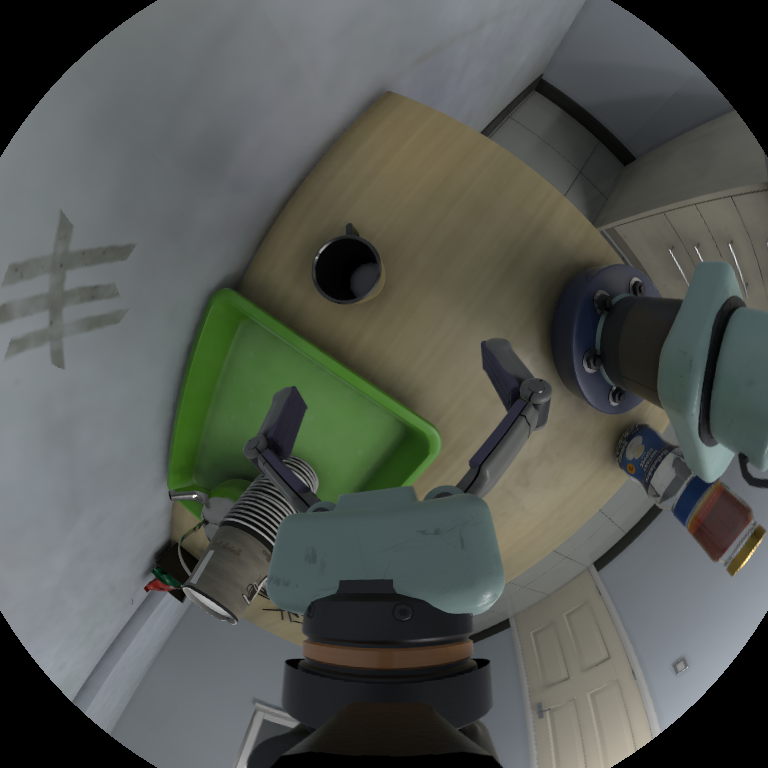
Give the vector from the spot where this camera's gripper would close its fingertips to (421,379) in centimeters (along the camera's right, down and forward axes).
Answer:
(3.9, -0.1, 15.9)

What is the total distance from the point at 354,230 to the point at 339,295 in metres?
0.06

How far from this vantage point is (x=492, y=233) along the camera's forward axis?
0.773 feet

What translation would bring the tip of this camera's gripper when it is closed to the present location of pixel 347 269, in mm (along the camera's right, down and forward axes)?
(-39, -114, 129)

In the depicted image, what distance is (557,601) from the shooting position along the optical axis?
1.33 meters

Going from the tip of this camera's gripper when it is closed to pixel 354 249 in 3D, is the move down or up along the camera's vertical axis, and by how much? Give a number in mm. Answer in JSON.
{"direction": "up", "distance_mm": 119}

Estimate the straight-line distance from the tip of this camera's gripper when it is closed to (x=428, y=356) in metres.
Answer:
0.16

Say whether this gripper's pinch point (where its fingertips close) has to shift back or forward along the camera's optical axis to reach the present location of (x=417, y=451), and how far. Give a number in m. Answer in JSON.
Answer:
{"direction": "forward", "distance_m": 0.146}

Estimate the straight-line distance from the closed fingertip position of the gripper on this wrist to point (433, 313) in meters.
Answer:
0.16

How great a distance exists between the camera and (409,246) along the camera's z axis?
0.821 feet

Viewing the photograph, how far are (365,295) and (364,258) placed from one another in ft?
0.27

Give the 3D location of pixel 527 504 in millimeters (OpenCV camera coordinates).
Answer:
(207, 174, 323)

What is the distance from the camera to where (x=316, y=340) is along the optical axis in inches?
11.35

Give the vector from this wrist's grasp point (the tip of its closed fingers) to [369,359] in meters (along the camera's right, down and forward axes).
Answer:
(-0.017, -0.022, 0.159)

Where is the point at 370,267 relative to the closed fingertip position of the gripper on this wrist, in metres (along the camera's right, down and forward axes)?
(-0.015, -0.114, 0.126)

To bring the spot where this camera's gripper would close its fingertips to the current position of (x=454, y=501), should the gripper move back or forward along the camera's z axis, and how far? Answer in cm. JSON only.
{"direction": "back", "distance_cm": 7.6}

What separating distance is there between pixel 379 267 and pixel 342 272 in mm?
83

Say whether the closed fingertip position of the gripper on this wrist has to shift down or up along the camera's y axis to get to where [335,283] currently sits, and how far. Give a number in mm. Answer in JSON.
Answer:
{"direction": "up", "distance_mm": 94}

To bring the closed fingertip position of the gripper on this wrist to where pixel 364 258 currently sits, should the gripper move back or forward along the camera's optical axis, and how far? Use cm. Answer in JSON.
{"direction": "forward", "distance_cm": 12.4}

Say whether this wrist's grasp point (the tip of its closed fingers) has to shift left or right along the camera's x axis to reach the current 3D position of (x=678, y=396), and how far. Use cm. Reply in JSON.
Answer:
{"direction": "right", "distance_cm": 18.7}
